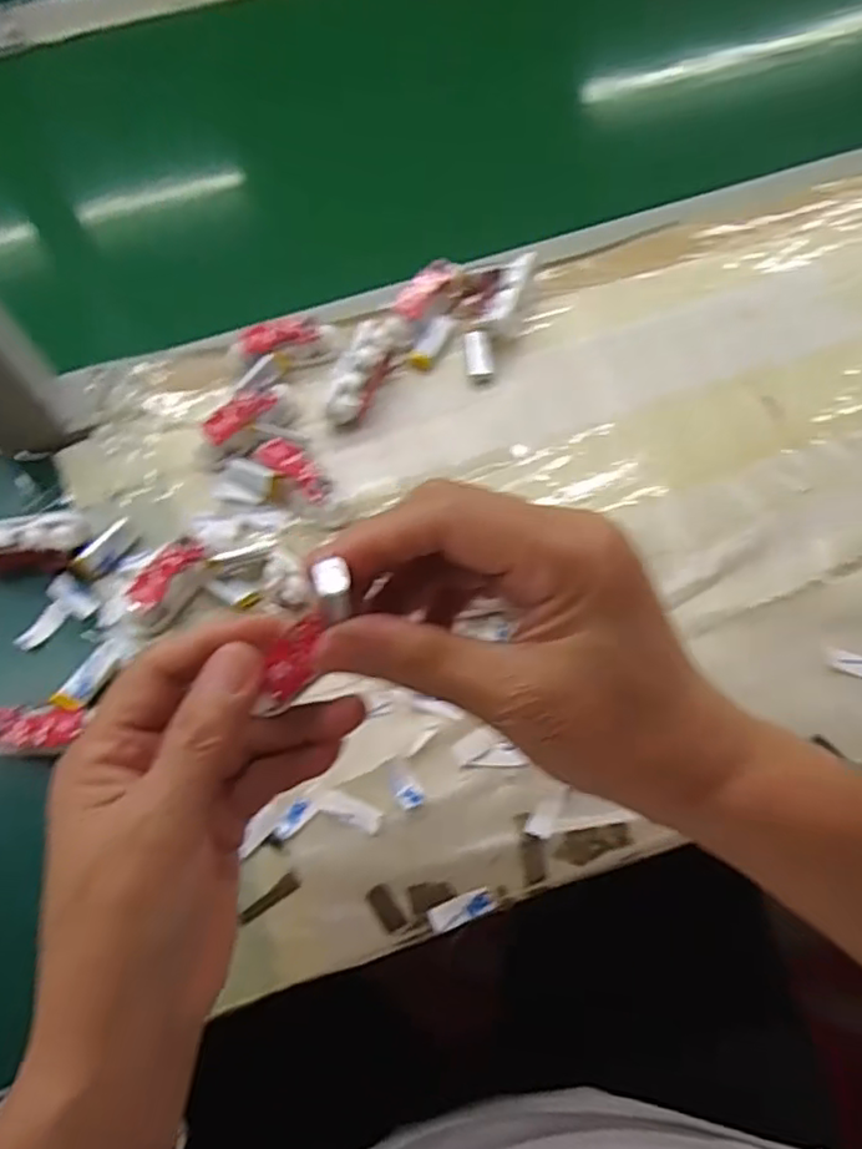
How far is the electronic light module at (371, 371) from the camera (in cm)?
42.2
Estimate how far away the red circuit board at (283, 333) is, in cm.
42.4
